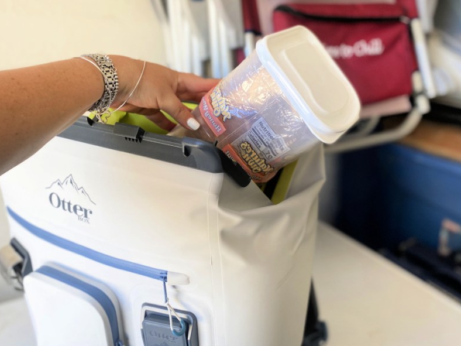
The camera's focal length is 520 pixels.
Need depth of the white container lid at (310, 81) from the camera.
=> 51.7 cm
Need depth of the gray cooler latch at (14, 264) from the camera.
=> 69.3 cm
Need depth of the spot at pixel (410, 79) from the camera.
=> 93.7 cm
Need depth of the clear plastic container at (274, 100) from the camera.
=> 52.2 cm
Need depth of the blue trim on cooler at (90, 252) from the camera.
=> 58.6 cm
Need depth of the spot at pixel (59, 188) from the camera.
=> 57.9 cm
